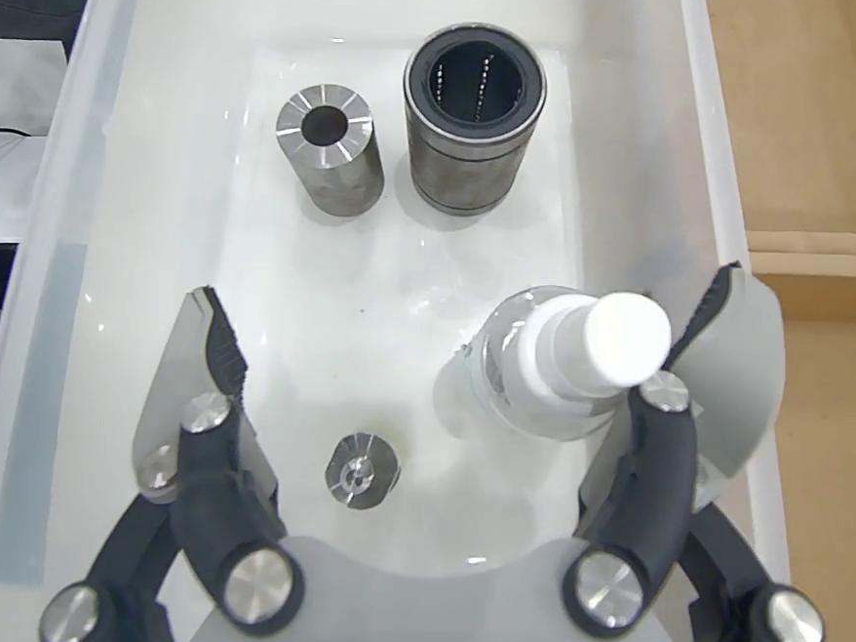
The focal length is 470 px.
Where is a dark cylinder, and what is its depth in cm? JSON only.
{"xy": [473, 83], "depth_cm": 18.8}
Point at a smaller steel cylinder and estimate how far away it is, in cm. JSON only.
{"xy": [326, 130], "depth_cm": 18.9}
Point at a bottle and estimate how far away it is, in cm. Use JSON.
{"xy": [555, 359], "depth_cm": 8.9}
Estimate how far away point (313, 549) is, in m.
0.06
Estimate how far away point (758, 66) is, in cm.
25.6
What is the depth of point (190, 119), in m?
0.21
